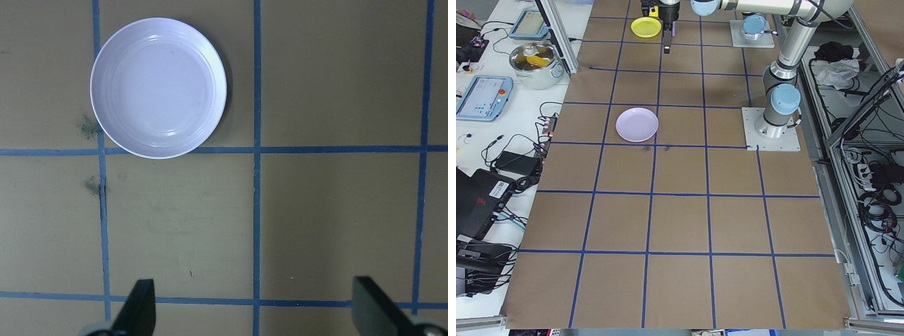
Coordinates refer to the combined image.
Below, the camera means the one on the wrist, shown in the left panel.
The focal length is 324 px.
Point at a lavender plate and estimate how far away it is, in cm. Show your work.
Pixel: (159, 87)
Opposite edges: (158, 17), (158, 159)
Size in pixels = 159 - 17 = 142 px
Actual size: about 20.0 cm
Depth = focal length * actual size / size in pixels = 324 * 20.0 / 142 = 45.6 cm
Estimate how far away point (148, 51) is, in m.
0.48
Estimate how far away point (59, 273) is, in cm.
52.8
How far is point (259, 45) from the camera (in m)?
0.47
